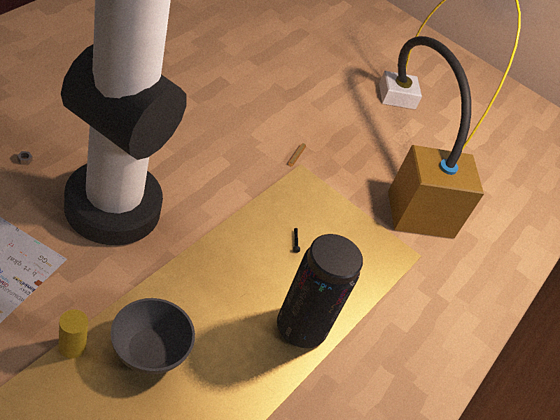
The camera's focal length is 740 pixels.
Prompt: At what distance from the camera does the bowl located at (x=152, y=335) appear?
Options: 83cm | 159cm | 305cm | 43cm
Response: 83cm

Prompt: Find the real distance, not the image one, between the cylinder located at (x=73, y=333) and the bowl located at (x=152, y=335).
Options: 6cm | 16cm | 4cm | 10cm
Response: 10cm

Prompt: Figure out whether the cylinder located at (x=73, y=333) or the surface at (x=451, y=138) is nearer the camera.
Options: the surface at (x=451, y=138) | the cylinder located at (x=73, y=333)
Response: the cylinder located at (x=73, y=333)

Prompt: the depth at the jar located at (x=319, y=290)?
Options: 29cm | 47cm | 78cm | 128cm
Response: 78cm

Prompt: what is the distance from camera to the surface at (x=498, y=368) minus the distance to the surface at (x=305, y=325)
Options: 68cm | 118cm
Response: 118cm

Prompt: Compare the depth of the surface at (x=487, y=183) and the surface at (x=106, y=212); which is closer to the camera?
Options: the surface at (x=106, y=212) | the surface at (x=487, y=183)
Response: the surface at (x=106, y=212)

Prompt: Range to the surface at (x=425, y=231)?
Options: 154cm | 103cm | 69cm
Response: 103cm

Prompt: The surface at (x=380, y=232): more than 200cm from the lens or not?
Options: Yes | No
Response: No

